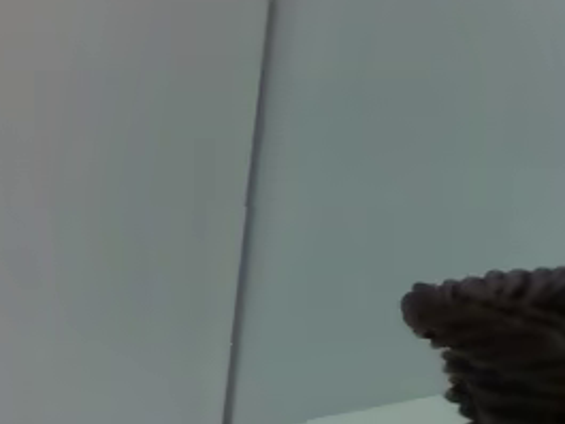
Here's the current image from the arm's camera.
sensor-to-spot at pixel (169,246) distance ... 55 cm
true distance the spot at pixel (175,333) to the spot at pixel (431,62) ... 17 cm
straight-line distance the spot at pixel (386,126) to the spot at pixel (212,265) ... 11 cm
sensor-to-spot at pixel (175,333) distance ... 56 cm
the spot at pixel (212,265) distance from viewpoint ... 56 cm
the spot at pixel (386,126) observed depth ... 60 cm
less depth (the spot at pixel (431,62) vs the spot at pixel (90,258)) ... the spot at pixel (90,258)
